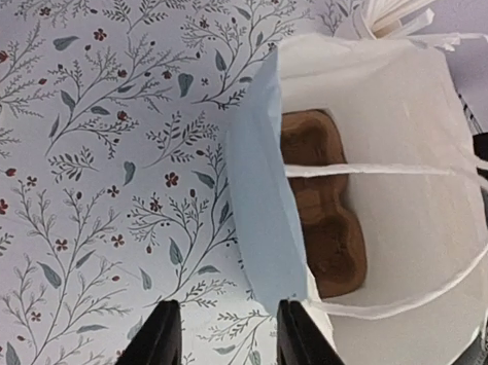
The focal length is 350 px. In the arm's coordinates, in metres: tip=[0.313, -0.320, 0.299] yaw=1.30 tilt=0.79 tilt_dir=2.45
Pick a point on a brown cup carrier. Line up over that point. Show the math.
Brown cup carrier: pixel (310, 142)
Going straight down, the gripper lands at: (125, 251)
Error right in the picture ~ 0.218 m
Error up in the picture ~ 0.135 m
Picture right, in the arm's axes = (cos(yaw), sin(yaw)) = (cos(1.30), sin(1.30)) = (0.267, 0.964)
Picture up, in the arm's axes = (-sin(yaw), cos(yaw)) = (-0.964, 0.267)
Move = error right * picture right + error up * picture up = 0.218 * (0.267, 0.964) + 0.135 * (-0.964, 0.267) = (-0.072, 0.246) m
Goal = tip + move = (0.313, -0.320) + (-0.072, 0.246) = (0.241, -0.074) m
Distance to move = sqrt((-0.072)**2 + 0.246**2) = 0.256 m
Lined up to begin with (within 0.02 m)? 0.256 >= 0.02, so no
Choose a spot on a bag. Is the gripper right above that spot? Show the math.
Bag: pixel (397, 330)
Going straight down, the gripper lands at: (125, 251)
Error right in the picture ~ 0.231 m
Error up in the picture ~ -0.081 m
Picture right, in the arm's axes = (cos(yaw), sin(yaw)) = (cos(1.30), sin(1.30)) = (0.267, 0.964)
Picture up, in the arm's axes = (-sin(yaw), cos(yaw)) = (-0.964, 0.267)
Move = error right * picture right + error up * picture up = 0.231 * (0.267, 0.964) + (-0.081) * (-0.964, 0.267) = (0.140, 0.201) m
Goal = tip + move = (0.313, -0.320) + (0.140, 0.201) = (0.453, -0.119) m
Distance to move = sqrt(0.140**2 + 0.201**2) = 0.245 m
Lined up (within 0.02 m)? 0.245 >= 0.02, so no
